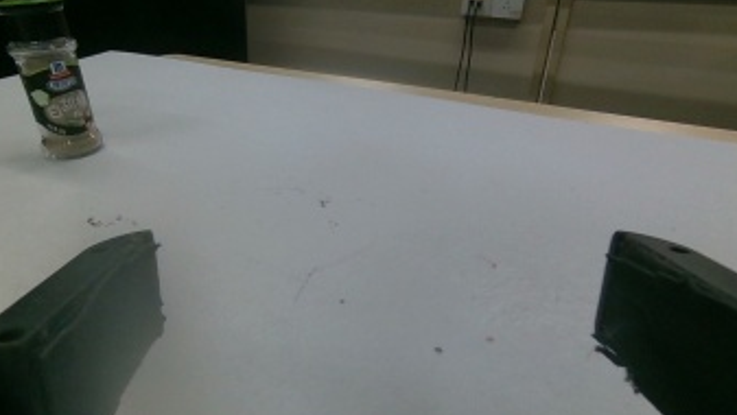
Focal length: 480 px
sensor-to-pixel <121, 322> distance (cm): 7.1
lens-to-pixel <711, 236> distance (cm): 26.5
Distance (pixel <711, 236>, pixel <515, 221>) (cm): 10.2
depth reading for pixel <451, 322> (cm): 19.9
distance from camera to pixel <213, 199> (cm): 28.2
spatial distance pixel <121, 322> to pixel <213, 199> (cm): 21.9
